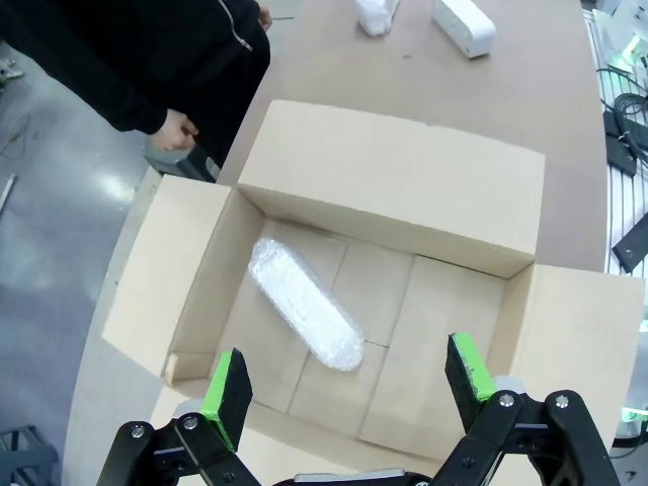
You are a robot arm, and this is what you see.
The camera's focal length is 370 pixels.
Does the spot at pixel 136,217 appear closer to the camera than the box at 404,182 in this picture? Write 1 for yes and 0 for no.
0
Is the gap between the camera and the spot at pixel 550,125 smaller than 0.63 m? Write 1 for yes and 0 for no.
1
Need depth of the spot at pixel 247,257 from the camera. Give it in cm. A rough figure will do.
49 cm or so.
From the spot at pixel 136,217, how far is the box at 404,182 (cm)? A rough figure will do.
I'd say 168 cm.
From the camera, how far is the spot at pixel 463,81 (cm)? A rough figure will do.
Estimated at 52 cm.
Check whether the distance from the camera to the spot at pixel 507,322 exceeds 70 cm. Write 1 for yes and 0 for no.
0
